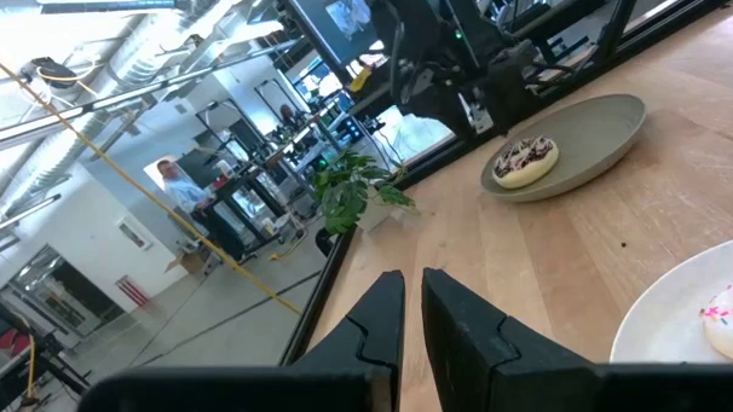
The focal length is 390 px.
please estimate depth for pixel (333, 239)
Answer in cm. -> 72.5 centimeters
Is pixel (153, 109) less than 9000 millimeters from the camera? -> yes
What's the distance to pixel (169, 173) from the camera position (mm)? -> 3926 millimeters
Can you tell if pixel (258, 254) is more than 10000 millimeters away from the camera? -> no
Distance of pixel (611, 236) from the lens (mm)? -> 313 millimeters
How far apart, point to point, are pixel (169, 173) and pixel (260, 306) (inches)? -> 76.0 inches
